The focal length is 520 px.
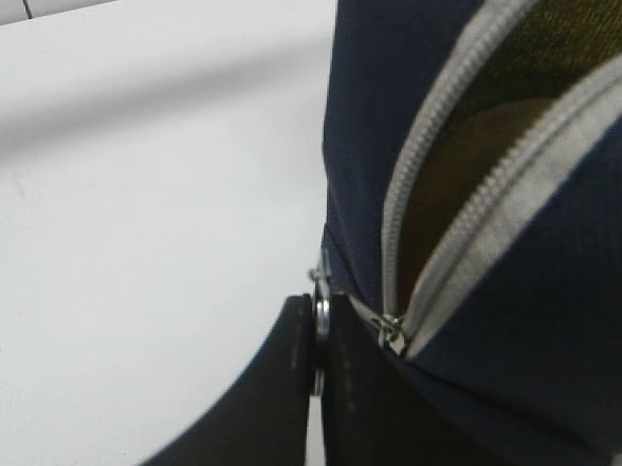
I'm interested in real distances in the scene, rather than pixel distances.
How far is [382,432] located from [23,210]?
0.342m

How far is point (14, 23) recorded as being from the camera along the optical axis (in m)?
0.611

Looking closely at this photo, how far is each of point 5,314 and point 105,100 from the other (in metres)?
0.238

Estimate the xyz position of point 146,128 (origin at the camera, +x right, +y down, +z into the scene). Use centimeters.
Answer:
(-13.2, -8.5, 42.1)

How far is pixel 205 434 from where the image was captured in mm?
68

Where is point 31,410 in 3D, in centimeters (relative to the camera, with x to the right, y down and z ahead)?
(-12.5, 8.0, 23.9)

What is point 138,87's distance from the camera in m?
0.478

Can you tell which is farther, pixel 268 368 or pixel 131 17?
pixel 131 17

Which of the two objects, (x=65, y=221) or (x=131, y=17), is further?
(x=131, y=17)

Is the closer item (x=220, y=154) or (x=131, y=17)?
(x=220, y=154)

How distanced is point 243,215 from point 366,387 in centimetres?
26.2

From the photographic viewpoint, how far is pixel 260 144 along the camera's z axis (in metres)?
0.397

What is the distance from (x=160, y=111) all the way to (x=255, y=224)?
0.177 metres

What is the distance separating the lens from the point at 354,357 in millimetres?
89

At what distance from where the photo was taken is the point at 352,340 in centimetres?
9.5

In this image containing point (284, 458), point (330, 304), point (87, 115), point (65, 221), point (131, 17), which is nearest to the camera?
point (284, 458)

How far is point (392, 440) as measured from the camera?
0.066m

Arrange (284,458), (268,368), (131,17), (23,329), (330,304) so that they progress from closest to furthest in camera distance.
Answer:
(284,458), (268,368), (330,304), (23,329), (131,17)

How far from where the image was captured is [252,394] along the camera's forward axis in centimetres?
7.9

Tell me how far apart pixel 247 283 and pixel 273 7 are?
0.454 meters

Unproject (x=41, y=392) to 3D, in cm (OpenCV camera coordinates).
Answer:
(-12.4, 7.4, 24.5)

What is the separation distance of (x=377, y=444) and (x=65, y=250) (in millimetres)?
294

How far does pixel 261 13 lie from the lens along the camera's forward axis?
61.7 centimetres
